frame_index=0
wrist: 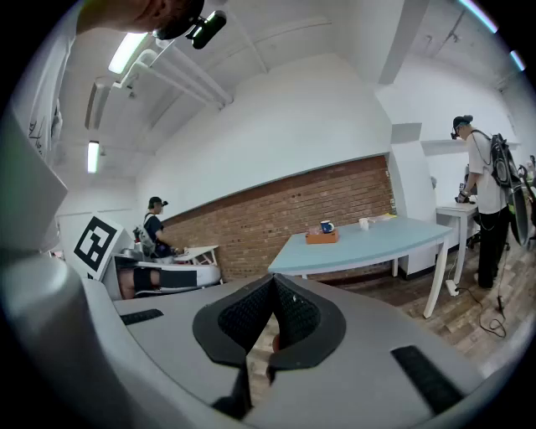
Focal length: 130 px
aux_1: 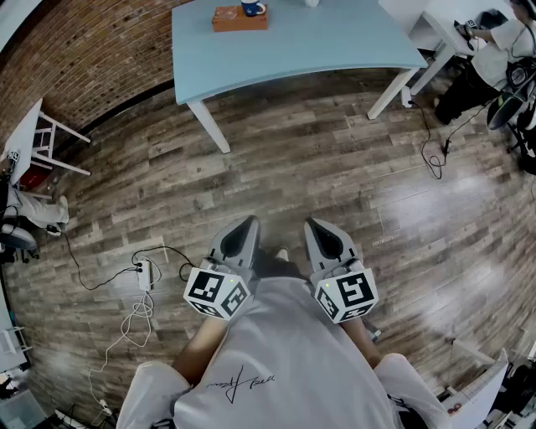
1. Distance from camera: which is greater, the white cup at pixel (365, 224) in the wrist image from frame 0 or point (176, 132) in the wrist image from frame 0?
Point (176, 132) in the wrist image from frame 0.
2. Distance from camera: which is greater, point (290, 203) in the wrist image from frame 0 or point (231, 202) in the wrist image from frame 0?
Point (231, 202) in the wrist image from frame 0.
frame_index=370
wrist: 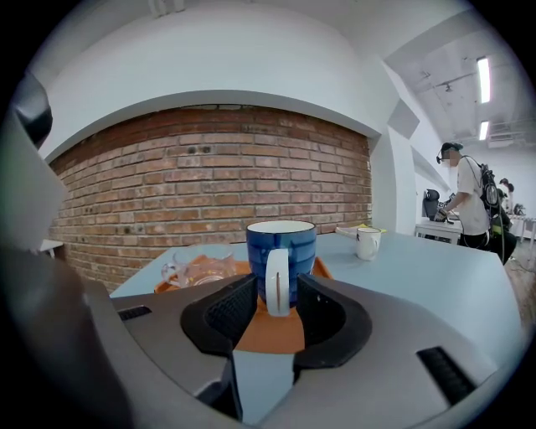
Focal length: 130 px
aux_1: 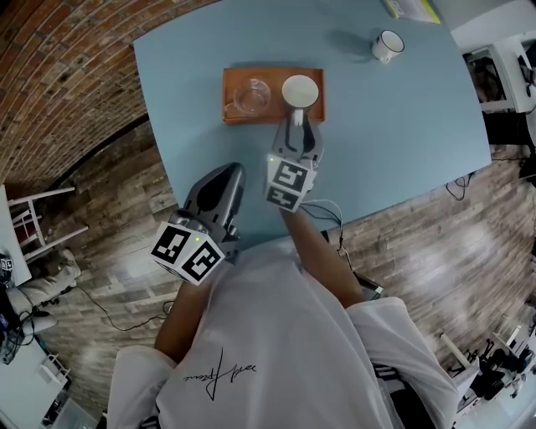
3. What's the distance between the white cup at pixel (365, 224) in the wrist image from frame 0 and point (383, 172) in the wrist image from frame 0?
0.7 m.
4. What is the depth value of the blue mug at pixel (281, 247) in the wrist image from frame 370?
0.1 m.
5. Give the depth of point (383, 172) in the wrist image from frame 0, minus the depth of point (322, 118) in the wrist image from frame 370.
0.5 m.
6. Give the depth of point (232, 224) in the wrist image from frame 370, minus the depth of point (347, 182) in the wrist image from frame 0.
-0.7 m.
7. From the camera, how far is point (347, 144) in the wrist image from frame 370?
0.7 m.
